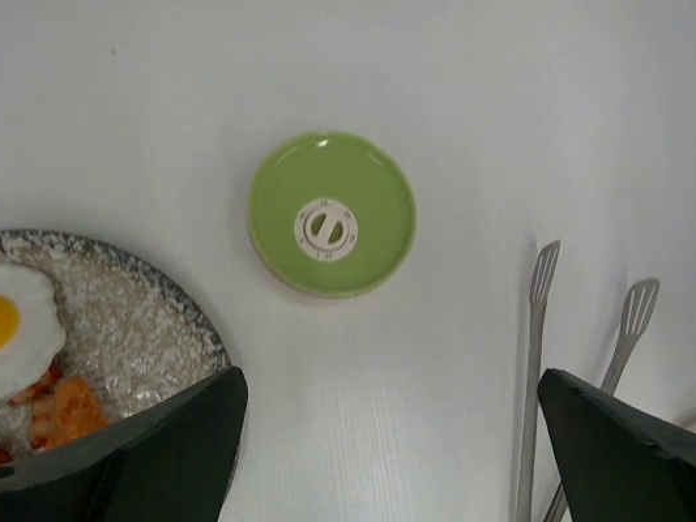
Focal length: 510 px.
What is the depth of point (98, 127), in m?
0.375
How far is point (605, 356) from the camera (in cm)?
46.9
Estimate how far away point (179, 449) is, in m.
0.104
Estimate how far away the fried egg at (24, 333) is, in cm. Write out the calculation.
Physical span ≈ 8.2 cm
Opposite edges: (24, 266), (24, 389)
Span in pixels = 389 - 266 = 123 px
Depth = focal length · physical span / span in pixels = 510 · 8.2 / 123 = 34.0 cm
